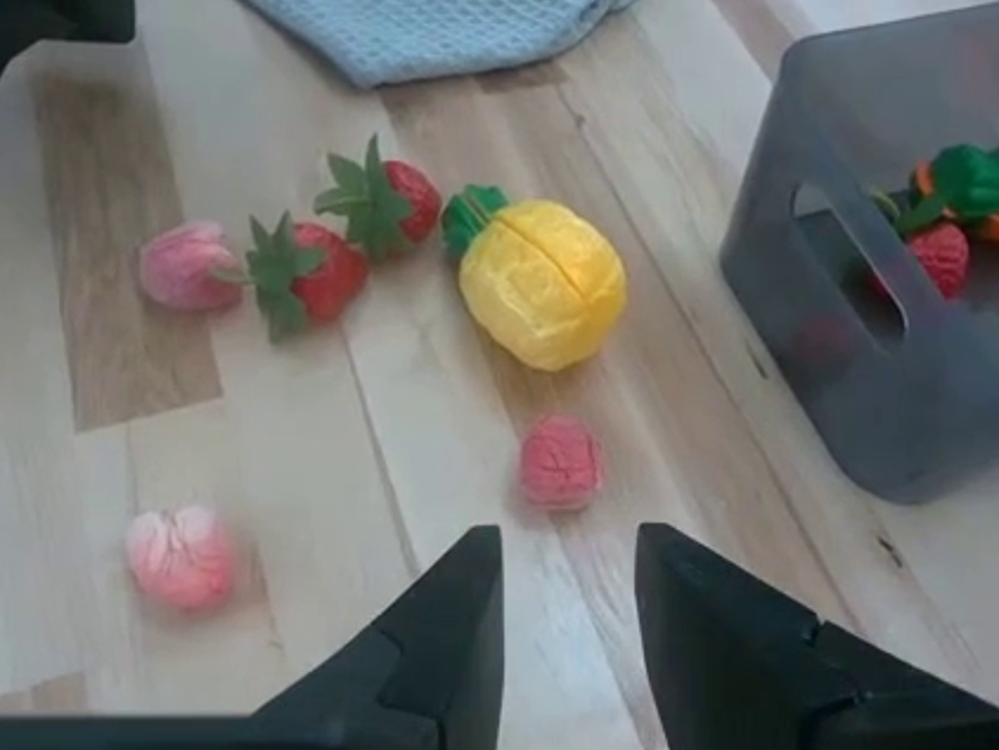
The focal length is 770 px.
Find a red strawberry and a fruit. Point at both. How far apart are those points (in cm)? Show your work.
Red strawberry: at (308, 270), depth ≈ 24.5 cm
Fruit: at (538, 263), depth ≈ 23.6 cm
Offset in the image plane ≈ 7.3 cm
Depth offset = 24.5 - 23.6 = 0.9 cm
Distance = √(offset in the image plane² + depth offset²) = √(7.3² + 0.9²) = 7.4 cm
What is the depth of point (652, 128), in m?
0.33
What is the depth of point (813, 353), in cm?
25.5
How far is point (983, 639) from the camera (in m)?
0.24
